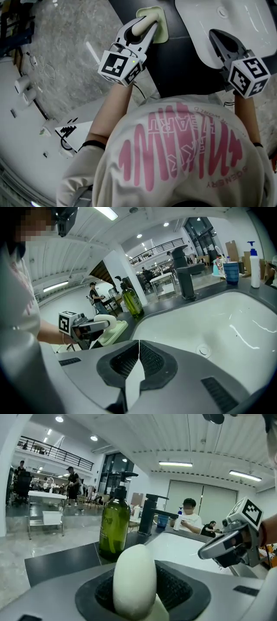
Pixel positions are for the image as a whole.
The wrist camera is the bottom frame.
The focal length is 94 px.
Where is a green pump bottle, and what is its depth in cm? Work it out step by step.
Position in the image: (115, 524)
Edges: (102, 512), (129, 517)
Apparent size = √((129 − 102)² + (517 − 512)²) = 27 px
Real size ≈ 5.5 cm
Depth = focal length × real size ÷ apparent size = 94 × 5.5 ÷ 27 = 19.1 cm
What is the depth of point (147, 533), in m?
0.40
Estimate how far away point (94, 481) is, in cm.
650.5
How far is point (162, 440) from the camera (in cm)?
233.6
